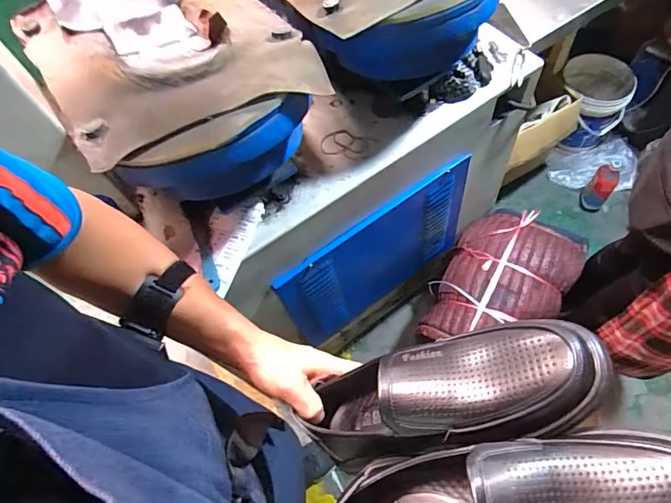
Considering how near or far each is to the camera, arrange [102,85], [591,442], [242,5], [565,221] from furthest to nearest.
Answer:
[565,221] > [242,5] > [102,85] > [591,442]

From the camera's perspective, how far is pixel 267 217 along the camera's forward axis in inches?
27.60

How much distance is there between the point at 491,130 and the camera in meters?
0.88

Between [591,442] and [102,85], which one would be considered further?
[102,85]

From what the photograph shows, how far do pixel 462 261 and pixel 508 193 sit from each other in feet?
2.05

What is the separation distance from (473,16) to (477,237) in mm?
662

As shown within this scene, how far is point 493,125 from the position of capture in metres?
0.87

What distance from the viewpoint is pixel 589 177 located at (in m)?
1.59

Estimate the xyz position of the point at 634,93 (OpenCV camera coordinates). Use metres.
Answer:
(1.118, -0.594, 1.514)

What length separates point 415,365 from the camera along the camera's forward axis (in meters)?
0.36

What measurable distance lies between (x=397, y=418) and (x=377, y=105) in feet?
2.07

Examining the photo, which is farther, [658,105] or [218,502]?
[658,105]

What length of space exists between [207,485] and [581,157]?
1.77 metres

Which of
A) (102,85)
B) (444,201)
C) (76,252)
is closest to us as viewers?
(76,252)

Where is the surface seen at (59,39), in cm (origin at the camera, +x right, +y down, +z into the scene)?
(-37.0, -28.6, 62.2)

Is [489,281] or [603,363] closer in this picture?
[603,363]

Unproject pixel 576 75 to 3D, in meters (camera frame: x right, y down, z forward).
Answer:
(0.971, -0.711, 1.649)

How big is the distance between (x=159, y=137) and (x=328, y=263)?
1.350 feet

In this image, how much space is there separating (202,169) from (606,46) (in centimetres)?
184.4

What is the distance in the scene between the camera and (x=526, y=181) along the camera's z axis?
1.65m

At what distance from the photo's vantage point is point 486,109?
803mm

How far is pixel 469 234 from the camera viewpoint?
116.0 centimetres

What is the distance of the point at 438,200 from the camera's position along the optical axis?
3.046ft
